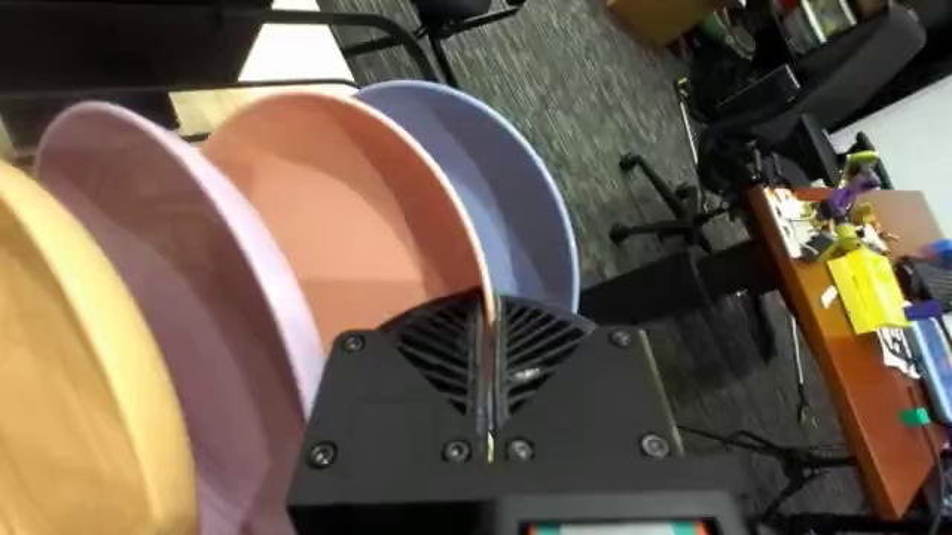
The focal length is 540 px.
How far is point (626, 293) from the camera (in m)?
1.48
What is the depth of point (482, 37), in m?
2.03
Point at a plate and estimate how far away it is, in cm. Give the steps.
Position in the image: (487, 158)
Endpoints: (414, 81), (576, 306)
Apparent size = sqrt((576 - 414)^2 + (306 - 81)^2) = 277 px
True size: about 12.5 cm
Depth = focal length * true size / apparent size = 540 * 12.5 / 277 = 24.4 cm
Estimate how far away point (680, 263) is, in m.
1.37
